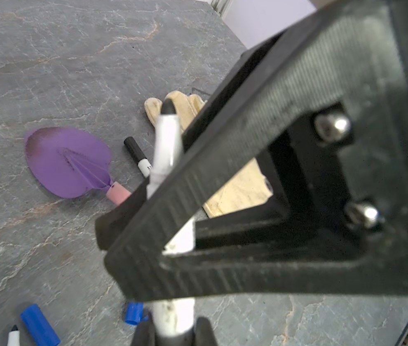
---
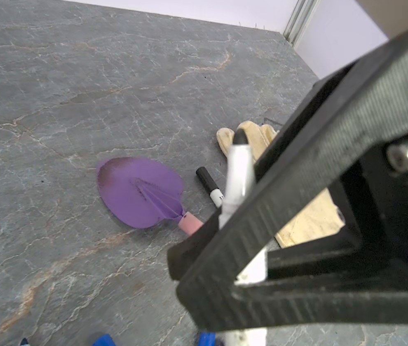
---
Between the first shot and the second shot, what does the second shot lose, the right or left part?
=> Right
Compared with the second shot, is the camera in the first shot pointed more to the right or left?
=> Right
